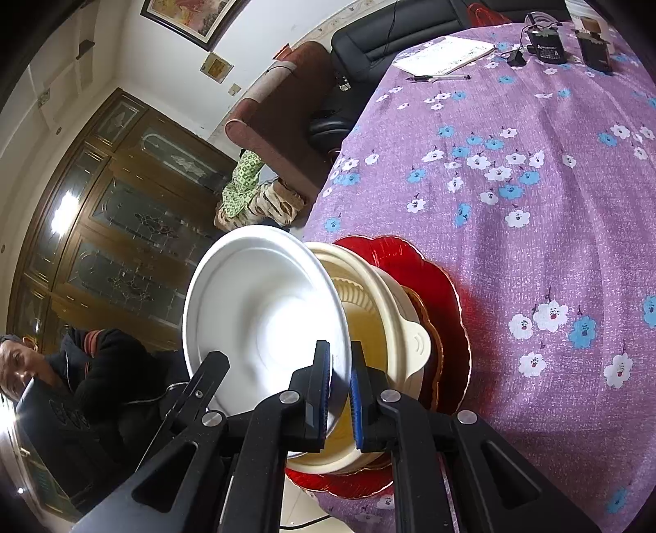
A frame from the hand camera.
1. Next, the distance between the spot at <450, 213> and the spot at <446, 231>.
[A] 3 cm [B] 6 cm [C] 2 cm
[C] 2 cm
2. Next, the distance between the spot at <160, 113> and the spot at <160, 286>.
[A] 219 cm [B] 442 cm
[A] 219 cm
3. Next, the distance between the spot at <381, 431> and the spot at <505, 112>.
[A] 34 cm [B] 69 cm
[A] 34 cm
4. Find the distance between the spot at <446, 231> and the camera.
[A] 20 cm [B] 13 cm [C] 8 cm
[A] 20 cm
